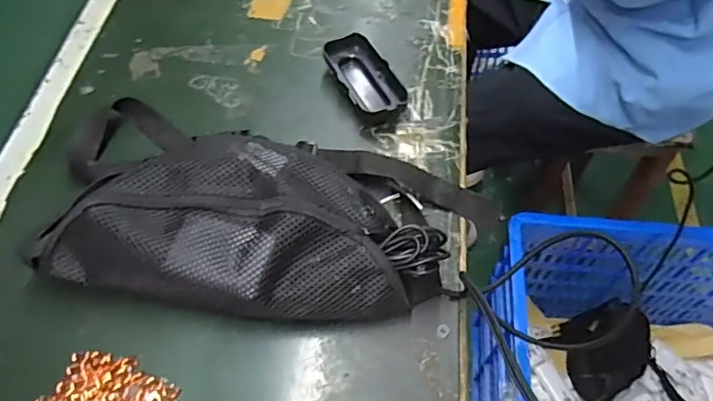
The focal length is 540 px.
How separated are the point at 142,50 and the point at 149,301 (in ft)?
0.972

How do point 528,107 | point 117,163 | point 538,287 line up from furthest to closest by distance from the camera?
1. point 538,287
2. point 528,107
3. point 117,163

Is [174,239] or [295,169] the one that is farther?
[295,169]

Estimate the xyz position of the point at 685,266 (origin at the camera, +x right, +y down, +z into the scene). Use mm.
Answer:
(553, 111, 887)

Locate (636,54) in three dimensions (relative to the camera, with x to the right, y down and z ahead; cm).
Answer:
(36.1, -18.8, 68.3)

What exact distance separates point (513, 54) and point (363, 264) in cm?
49.9

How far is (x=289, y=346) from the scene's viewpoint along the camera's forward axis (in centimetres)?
41.3

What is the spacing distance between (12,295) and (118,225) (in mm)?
116

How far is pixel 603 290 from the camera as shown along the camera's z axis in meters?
0.992

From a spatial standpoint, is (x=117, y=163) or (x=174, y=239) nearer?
(x=174, y=239)

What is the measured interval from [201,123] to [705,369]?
3.560 ft

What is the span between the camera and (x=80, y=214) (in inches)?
15.58

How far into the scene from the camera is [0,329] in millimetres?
417

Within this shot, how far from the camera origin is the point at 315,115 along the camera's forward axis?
0.543 meters

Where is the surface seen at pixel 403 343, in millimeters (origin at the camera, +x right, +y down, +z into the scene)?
(37, 110, 414)

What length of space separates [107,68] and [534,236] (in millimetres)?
625

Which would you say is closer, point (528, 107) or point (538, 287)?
point (528, 107)

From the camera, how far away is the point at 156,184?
0.415m

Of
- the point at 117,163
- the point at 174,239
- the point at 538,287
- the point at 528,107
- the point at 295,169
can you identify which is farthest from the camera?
the point at 538,287

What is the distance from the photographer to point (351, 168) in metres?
0.486

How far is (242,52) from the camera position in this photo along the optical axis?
1.927ft

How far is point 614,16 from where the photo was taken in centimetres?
68.8

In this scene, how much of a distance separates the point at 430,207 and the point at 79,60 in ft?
1.320
